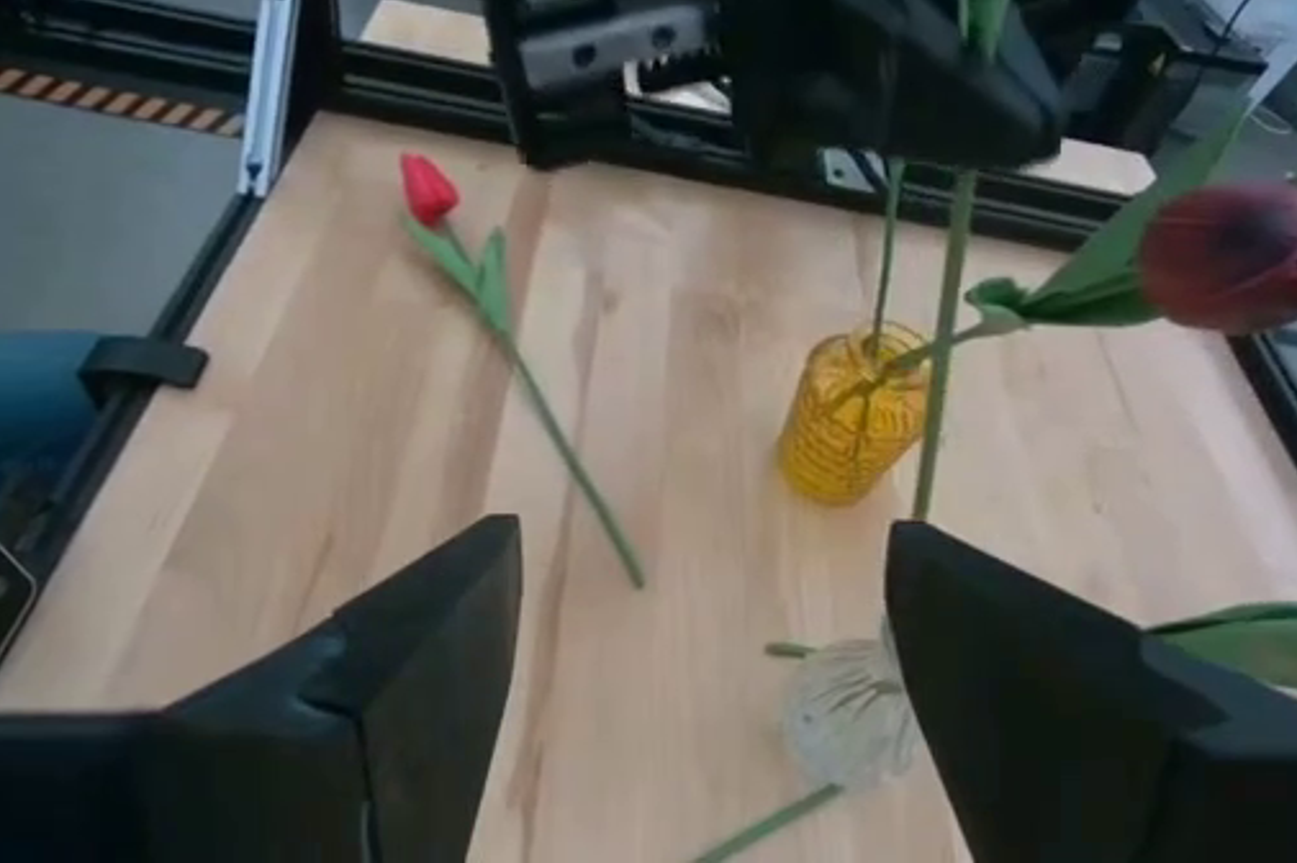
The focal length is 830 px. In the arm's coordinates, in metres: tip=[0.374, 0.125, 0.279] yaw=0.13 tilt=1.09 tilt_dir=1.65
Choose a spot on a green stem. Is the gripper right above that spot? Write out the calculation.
Green stem: at (815, 800)
Spot straight below the gripper: below the picture
Gap right in the picture ≈ 0.103 m
Gap up in the picture ≈ 0.056 m
Picture right, in the arm's axes = (cos(yaw), sin(yaw)) = (cos(0.13), sin(0.13)) = (0.992, 0.130)
Picture up, in the arm's axes = (-sin(yaw), cos(yaw)) = (-0.130, 0.992)
Move = gap right × picture right + gap up × picture up = 0.103 × (0.992, 0.130) + 0.056 × (-0.130, 0.992) = (0.095, 0.069) m
Target = tip + move = (0.374, 0.125) + (0.095, 0.069) = (0.469, 0.194) m
Distance to move = √(0.095² + 0.069²) = 0.117 m
Lined up (within 0.02 m)? 0.117 ≥ 0.02, so no
